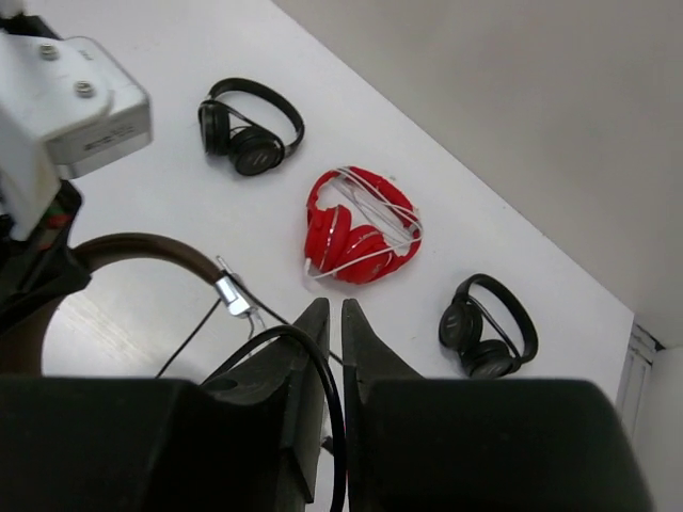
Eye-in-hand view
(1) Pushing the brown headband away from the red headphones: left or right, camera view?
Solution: left
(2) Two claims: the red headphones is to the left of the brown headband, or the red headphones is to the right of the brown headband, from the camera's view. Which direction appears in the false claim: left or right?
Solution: left
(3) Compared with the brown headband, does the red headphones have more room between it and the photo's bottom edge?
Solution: yes
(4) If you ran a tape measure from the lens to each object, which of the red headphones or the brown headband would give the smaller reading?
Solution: the brown headband
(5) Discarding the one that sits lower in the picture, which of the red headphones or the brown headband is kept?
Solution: the red headphones
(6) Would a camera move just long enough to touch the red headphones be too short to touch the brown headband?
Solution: no
